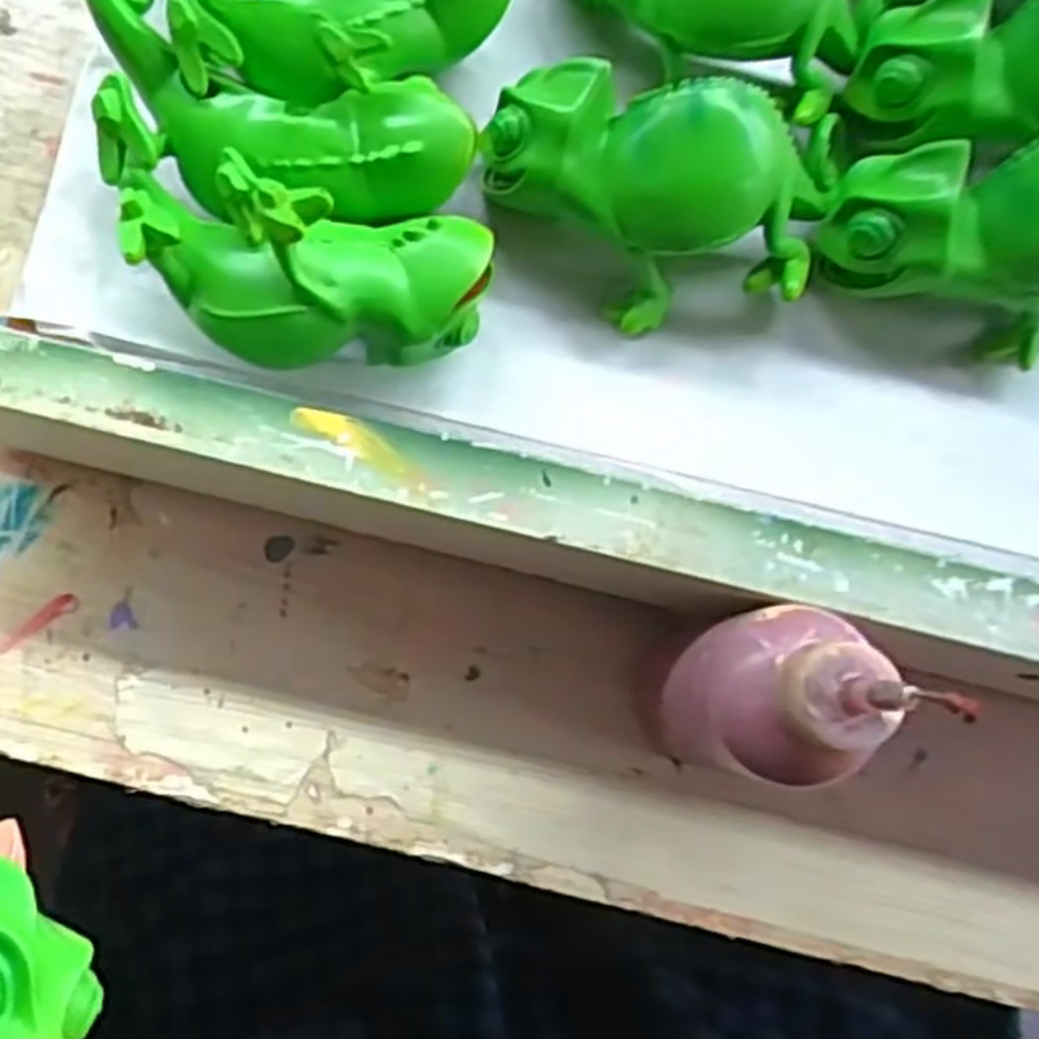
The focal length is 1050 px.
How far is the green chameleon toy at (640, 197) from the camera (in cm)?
26.7
